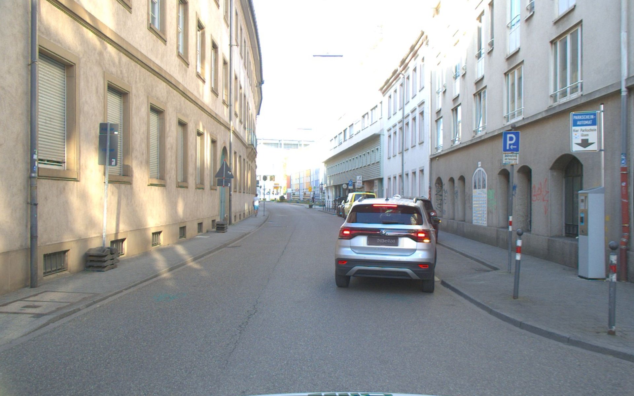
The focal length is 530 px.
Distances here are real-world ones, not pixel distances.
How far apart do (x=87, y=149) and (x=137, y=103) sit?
3.29 m

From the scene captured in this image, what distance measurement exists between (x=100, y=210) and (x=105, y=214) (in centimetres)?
27

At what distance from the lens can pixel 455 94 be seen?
76.0 feet

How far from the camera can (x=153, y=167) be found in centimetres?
1599

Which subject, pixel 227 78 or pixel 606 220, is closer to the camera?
pixel 606 220

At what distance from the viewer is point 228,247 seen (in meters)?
16.4

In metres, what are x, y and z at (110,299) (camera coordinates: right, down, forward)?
(-3.18, 1.50, 8.03)

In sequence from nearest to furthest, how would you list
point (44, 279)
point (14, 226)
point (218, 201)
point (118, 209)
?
point (14, 226)
point (44, 279)
point (118, 209)
point (218, 201)

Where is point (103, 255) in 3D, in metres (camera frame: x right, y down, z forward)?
(-4.54, 1.20, 11.06)

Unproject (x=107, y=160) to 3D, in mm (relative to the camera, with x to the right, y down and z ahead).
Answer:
(-4593, -710, 11419)

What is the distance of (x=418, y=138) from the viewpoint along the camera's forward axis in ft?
102

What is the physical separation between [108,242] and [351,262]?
21.0 ft

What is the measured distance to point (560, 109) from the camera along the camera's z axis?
12.5m

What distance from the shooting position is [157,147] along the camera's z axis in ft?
53.6

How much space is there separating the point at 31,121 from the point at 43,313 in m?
3.58

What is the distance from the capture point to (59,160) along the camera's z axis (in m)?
10.2

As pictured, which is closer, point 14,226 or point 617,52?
point 14,226

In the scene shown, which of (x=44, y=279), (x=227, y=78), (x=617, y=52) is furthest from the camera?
(x=227, y=78)

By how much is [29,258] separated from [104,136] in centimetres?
335

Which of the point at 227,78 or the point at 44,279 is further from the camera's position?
the point at 227,78

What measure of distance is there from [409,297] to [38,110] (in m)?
7.11

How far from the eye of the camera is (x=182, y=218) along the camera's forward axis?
18678 millimetres

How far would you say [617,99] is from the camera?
1031 cm
